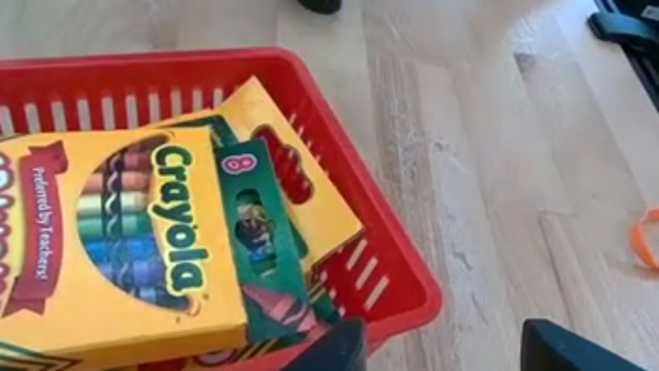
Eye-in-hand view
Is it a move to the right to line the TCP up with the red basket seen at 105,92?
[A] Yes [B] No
B
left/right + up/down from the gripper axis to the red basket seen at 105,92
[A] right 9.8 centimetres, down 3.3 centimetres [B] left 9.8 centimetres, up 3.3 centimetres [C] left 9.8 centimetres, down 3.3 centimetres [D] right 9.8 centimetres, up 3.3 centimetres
B
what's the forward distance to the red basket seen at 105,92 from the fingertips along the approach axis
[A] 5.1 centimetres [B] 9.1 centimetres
B
